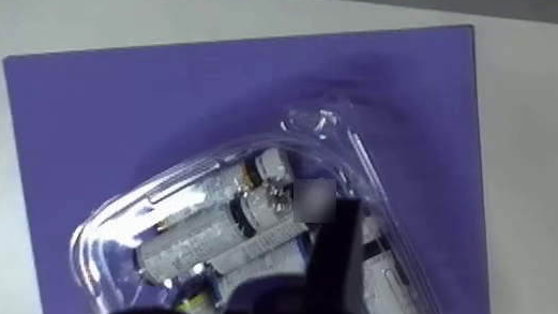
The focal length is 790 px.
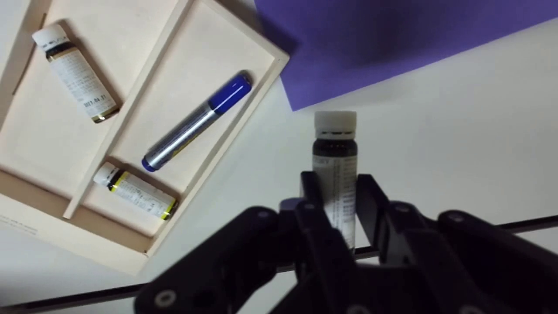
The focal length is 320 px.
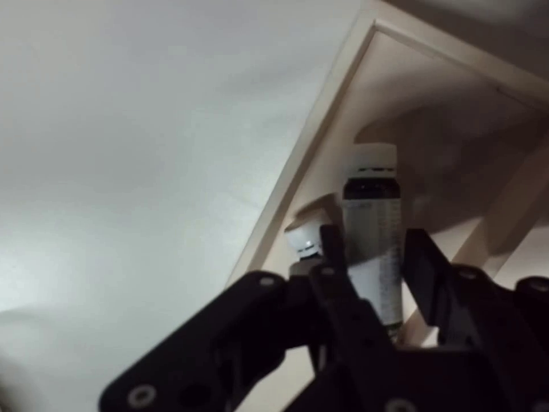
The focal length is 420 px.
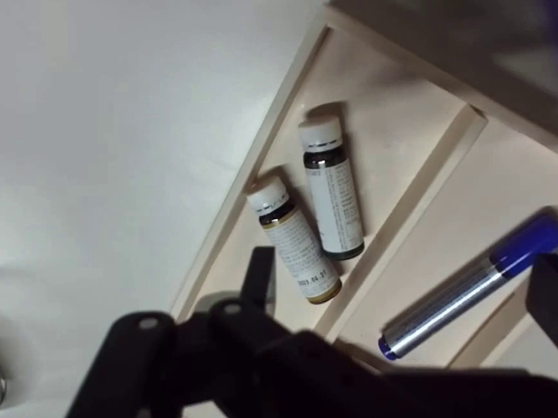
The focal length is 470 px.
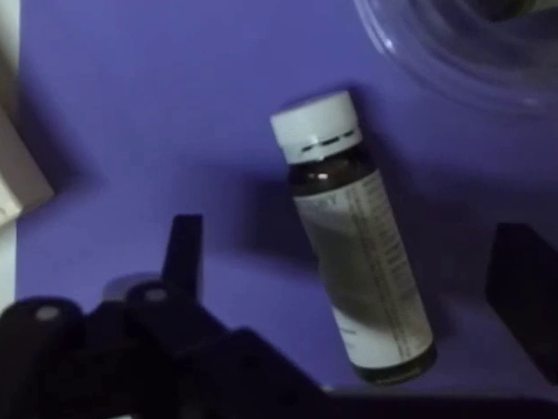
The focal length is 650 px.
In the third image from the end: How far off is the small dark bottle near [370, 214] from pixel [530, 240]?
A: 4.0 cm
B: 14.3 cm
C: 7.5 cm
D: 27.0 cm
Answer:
C
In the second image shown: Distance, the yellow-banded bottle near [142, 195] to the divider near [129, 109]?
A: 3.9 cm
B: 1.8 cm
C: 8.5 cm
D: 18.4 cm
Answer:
C
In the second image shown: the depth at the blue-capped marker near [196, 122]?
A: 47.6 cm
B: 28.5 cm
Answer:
B
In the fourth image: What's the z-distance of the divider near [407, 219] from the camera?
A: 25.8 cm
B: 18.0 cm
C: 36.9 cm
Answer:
A
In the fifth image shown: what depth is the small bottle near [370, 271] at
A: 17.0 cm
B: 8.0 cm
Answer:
A
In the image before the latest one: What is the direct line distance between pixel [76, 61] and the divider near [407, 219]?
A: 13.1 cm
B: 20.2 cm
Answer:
B
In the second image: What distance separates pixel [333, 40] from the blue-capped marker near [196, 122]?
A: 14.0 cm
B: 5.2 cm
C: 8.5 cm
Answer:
A
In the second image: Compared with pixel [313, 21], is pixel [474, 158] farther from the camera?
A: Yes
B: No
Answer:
A
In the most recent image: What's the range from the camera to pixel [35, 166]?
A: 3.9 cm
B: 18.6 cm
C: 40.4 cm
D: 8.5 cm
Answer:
B
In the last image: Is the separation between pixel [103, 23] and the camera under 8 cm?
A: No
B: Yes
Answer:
A
